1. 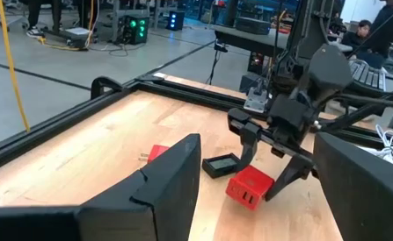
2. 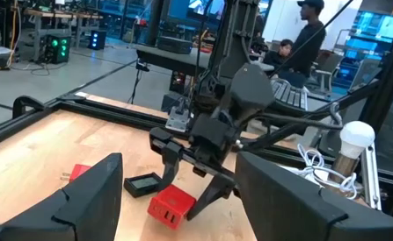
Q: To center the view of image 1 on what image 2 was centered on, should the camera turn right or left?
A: Right
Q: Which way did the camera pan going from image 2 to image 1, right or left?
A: Left
